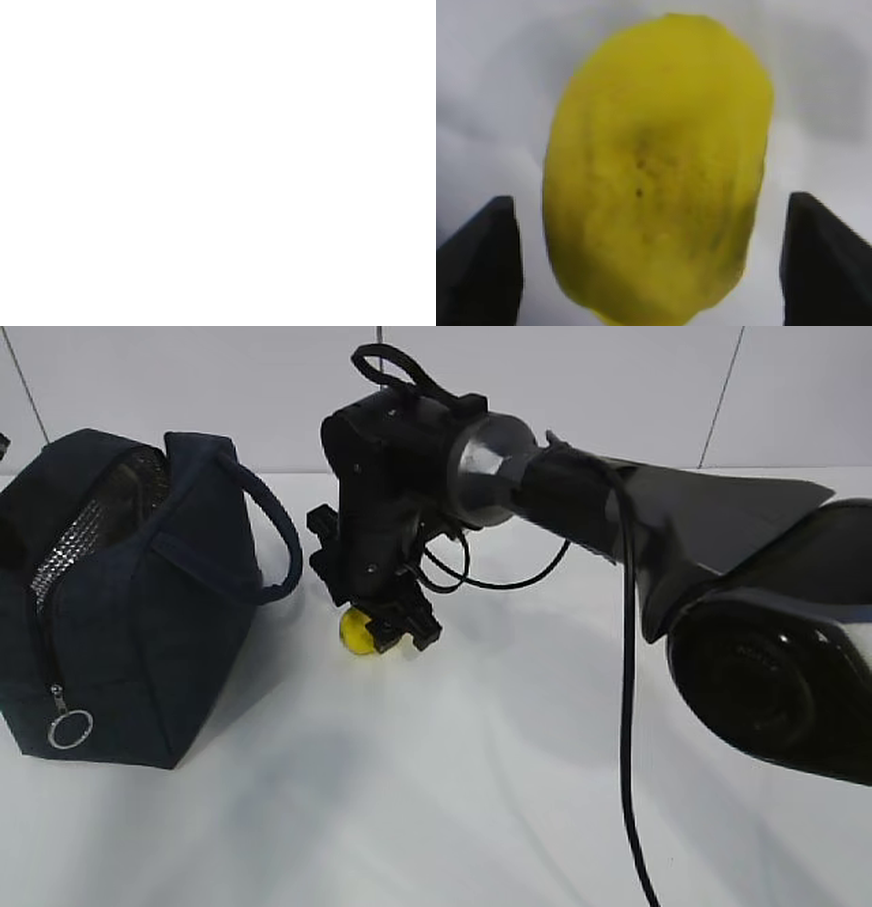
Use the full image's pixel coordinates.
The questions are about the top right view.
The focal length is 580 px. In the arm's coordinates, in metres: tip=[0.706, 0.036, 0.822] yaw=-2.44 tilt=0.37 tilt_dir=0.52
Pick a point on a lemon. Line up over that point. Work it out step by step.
Lemon: at (656, 171)
Where the gripper would land: (647, 234)
Error right in the picture ≈ 0.006 m
Error up in the picture ≈ 0.021 m
Picture right, in the arm's axes = (cos(yaw), sin(yaw)) = (cos(-2.44), sin(-2.44)) = (-0.764, -0.645)
Picture up, in the arm's axes = (-sin(yaw), cos(yaw)) = (0.645, -0.764)
Move = error right × picture right + error up × picture up = 0.006 × (-0.764, -0.645) + 0.021 × (0.645, -0.764) = (0.009, -0.020) m
Target = tip + move = (0.706, 0.036) + (0.009, -0.020) = (0.715, 0.016) m
Distance to move = √(0.009² + (-0.020)²) = 0.022 m
Lined up before the move (within 0.02 m)? 0.022 ≥ 0.02, so no
